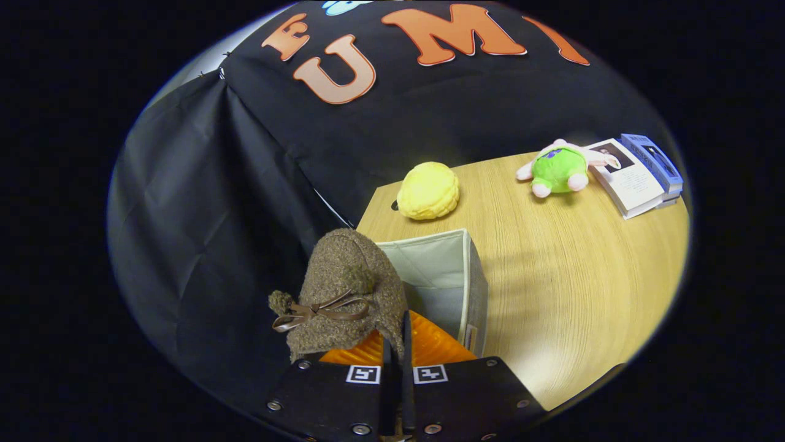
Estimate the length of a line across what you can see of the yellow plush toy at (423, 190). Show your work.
Physical size ~ 15.4 cm
Edge pixels: (396, 194), (459, 187)
Size in pixels = sqrt((459 - 396)**2 + (194 - 187)**2) = 63 px
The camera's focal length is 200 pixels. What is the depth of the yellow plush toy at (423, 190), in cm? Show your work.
Distance from the camera = focal length * physical size / size in pixels = 200 * 15.4 / 63 = 48.9 cm
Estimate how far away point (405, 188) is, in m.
0.482
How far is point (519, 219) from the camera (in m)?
0.377
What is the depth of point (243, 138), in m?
0.574
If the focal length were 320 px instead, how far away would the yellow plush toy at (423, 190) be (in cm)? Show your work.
Distance from the camera = focal length * physical size / size in pixels = 320 * 15.4 / 63 = 78.2 cm
